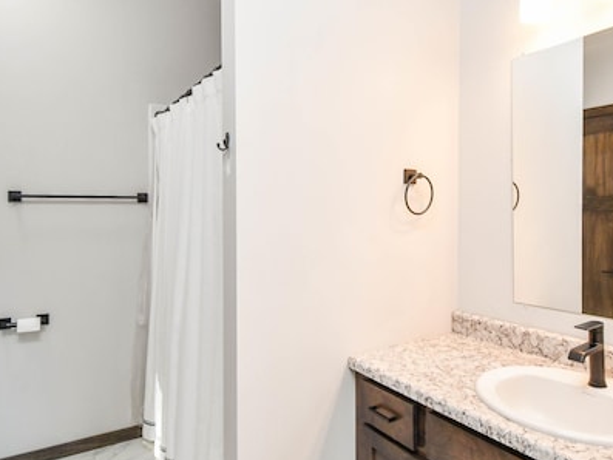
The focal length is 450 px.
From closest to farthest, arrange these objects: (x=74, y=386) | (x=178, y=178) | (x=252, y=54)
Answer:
(x=252, y=54) < (x=178, y=178) < (x=74, y=386)

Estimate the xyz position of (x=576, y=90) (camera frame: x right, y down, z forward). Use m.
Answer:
(0.88, -0.45, 1.36)

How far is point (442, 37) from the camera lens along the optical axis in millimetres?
1654

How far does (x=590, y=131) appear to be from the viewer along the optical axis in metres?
1.33

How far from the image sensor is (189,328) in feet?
6.47

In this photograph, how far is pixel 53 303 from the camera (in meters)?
2.59

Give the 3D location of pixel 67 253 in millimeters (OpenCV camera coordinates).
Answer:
(-1294, 127, 2616)

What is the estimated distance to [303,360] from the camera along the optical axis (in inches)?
55.8

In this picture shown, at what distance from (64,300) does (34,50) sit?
1.34m

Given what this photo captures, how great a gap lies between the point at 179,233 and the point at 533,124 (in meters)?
1.53

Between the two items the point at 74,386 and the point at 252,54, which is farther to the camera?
the point at 74,386

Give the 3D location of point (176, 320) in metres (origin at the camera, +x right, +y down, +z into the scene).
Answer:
(-0.57, 0.40, 2.09)

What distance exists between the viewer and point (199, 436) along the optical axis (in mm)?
1918

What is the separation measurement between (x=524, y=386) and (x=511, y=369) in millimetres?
55

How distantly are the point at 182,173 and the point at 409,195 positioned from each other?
3.48 feet

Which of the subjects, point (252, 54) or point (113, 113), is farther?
point (113, 113)

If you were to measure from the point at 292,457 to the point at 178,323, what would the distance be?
90 cm

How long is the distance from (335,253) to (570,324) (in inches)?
31.3

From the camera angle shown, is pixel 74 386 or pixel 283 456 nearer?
pixel 283 456

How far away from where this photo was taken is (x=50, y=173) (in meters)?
2.57

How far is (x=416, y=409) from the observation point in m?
1.22

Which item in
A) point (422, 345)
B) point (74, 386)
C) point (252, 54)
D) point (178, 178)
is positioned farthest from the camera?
point (74, 386)

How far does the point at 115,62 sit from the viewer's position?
268cm
